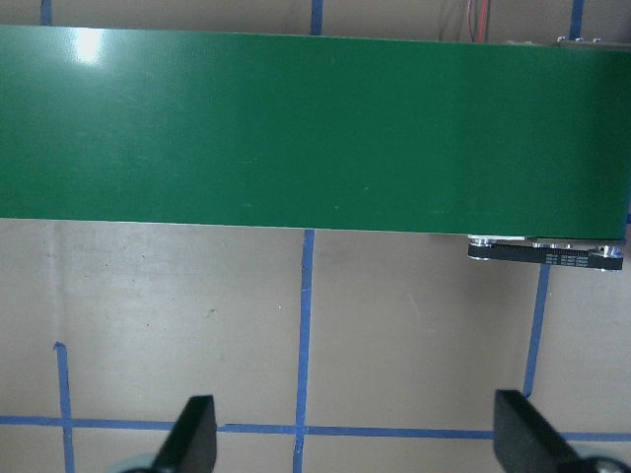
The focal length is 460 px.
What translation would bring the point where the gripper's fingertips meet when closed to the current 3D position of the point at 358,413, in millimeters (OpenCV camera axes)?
(31, 129, 324)

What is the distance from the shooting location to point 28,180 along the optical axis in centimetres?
36.1

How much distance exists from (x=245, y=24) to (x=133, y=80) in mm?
119

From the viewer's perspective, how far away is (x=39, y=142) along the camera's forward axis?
358 mm

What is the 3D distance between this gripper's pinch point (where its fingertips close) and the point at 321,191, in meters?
0.227

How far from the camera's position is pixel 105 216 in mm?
366

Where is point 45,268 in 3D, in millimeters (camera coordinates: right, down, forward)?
(-266, 31, 449)

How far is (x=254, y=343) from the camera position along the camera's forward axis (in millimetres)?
468

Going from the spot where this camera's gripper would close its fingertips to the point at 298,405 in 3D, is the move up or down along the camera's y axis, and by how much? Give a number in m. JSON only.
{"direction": "down", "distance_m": 0.120}

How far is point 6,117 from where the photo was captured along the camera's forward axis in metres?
0.355

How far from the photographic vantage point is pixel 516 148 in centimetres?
36.5

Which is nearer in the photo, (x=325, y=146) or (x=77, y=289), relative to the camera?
(x=325, y=146)

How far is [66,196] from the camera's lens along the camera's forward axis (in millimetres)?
363

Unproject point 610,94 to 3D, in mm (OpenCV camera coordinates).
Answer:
(231, -112, 359)

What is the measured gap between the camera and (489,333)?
471mm

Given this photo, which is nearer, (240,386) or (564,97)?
(564,97)

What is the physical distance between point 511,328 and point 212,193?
327 millimetres

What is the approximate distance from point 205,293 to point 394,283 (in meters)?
0.189

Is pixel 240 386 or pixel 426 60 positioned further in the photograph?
pixel 240 386

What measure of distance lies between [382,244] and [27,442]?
429 mm

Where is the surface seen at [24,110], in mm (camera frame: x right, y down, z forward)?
(-228, -98, 354)

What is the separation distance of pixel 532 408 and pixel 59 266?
1.468 ft

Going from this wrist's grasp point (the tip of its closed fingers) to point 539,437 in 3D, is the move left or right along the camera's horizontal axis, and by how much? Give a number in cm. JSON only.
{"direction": "right", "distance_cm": 4.4}

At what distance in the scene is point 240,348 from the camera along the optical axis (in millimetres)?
468

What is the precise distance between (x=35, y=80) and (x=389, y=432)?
0.462 m
